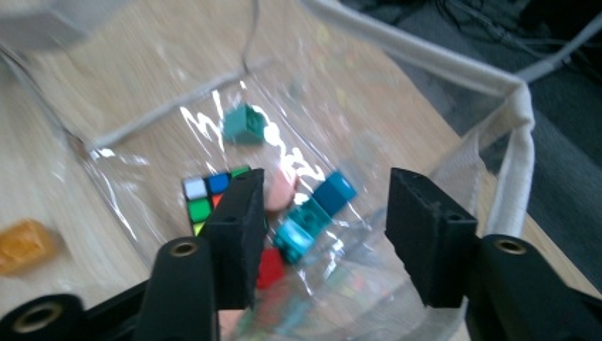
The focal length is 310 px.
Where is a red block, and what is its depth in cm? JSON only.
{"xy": [270, 267], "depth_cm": 24.7}
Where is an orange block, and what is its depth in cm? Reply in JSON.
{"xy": [24, 246], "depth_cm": 23.5}
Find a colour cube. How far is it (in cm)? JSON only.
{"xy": [206, 198], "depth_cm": 23.7}
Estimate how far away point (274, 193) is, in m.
0.28
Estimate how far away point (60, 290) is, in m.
0.24
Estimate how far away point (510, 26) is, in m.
1.58
